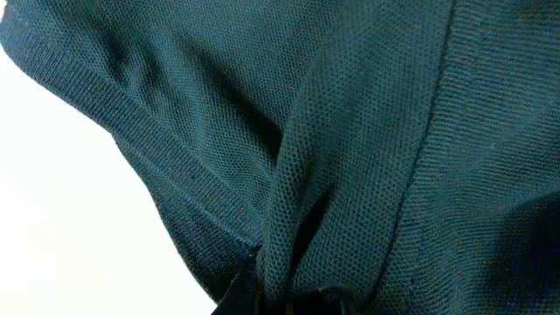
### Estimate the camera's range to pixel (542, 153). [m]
0.080

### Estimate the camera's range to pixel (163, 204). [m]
0.109

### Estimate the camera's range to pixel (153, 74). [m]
0.097

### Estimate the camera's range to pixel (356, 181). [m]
0.083

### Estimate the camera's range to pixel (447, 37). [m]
0.076

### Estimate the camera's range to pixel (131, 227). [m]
0.116

